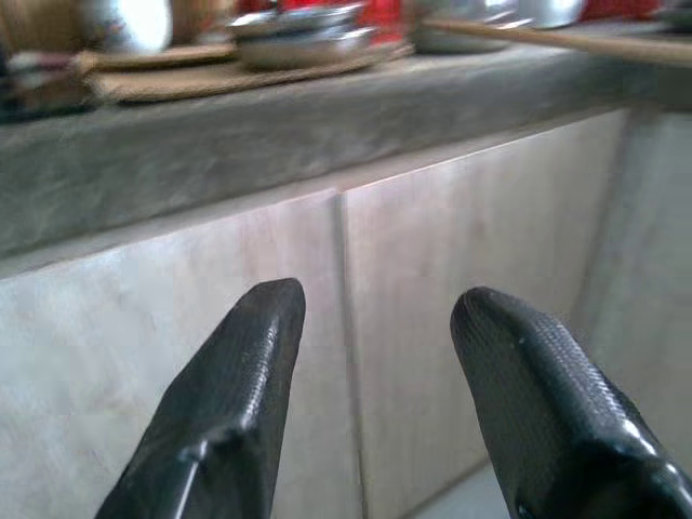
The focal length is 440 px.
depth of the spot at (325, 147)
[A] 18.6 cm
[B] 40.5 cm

[B] 40.5 cm

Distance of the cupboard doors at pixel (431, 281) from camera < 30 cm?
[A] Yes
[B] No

[B] No

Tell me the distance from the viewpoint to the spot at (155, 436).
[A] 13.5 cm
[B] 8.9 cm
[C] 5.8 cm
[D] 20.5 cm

[C] 5.8 cm

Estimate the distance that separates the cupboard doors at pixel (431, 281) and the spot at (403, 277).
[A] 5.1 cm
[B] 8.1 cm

[A] 5.1 cm

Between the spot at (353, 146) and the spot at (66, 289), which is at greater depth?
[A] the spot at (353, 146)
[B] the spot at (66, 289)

[A] the spot at (353, 146)

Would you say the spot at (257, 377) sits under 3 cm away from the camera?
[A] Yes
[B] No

[B] No

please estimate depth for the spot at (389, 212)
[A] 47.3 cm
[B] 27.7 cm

[A] 47.3 cm

